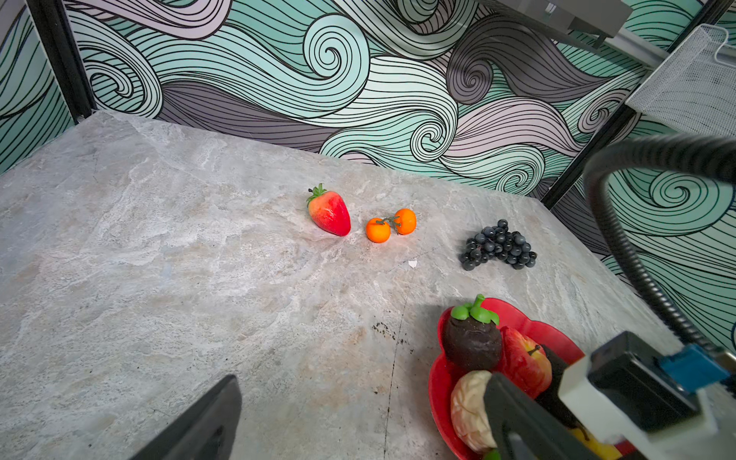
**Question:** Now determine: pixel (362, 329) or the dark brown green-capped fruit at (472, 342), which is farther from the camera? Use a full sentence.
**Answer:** Between pixel (362, 329) and the dark brown green-capped fruit at (472, 342), the more distant from the lens is pixel (362, 329).

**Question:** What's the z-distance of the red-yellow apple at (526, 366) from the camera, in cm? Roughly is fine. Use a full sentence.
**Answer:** In camera coordinates, the red-yellow apple at (526, 366) has a depth of 27 centimeters.

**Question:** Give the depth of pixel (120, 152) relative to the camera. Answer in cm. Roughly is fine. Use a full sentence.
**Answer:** Along the camera's viewing axis, pixel (120, 152) is 42 centimeters out.

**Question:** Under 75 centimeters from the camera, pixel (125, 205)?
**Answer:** Yes

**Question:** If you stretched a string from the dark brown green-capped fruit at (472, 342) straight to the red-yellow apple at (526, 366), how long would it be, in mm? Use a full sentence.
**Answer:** The vector from the dark brown green-capped fruit at (472, 342) to the red-yellow apple at (526, 366) has a length of 64 millimeters.

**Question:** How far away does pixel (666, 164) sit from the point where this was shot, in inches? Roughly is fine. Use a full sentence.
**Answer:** Seen from the camera, pixel (666, 164) lies at a depth of 3 inches.

